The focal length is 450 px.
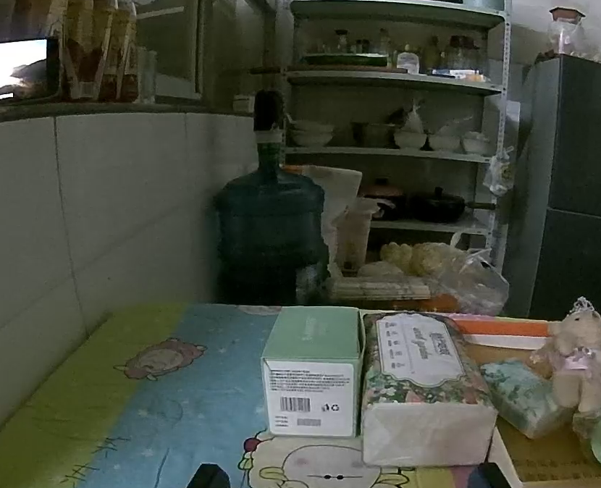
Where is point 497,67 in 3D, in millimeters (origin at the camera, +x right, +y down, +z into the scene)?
(875, -886, 1851)

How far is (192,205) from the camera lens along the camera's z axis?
0.916 m

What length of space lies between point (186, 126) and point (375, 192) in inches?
52.59

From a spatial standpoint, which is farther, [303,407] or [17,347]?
[17,347]

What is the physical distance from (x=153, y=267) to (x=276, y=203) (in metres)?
0.389

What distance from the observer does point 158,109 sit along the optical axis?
72.8 cm

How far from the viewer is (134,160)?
645mm

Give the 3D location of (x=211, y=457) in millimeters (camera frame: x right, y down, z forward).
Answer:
(-65, 145, 279)

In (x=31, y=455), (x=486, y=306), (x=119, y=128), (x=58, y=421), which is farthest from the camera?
(x=486, y=306)

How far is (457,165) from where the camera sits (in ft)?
7.075

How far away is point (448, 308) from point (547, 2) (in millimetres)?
2057

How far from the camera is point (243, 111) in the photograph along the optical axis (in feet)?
4.817

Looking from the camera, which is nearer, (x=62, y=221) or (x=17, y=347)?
(x=17, y=347)

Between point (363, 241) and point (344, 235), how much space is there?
0.092 meters

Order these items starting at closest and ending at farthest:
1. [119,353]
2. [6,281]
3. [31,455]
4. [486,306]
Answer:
[31,455]
[6,281]
[119,353]
[486,306]

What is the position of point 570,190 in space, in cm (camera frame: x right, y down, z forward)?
(117.0, -30.3, 171.1)

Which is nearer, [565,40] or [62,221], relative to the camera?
[62,221]

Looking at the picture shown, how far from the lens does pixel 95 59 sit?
0.493 m

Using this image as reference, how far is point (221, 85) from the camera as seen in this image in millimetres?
1382

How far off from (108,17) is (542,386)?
649 mm

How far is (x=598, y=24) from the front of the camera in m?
1.941

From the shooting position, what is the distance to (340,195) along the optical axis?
140.6cm

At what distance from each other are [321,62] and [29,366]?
6.036 feet
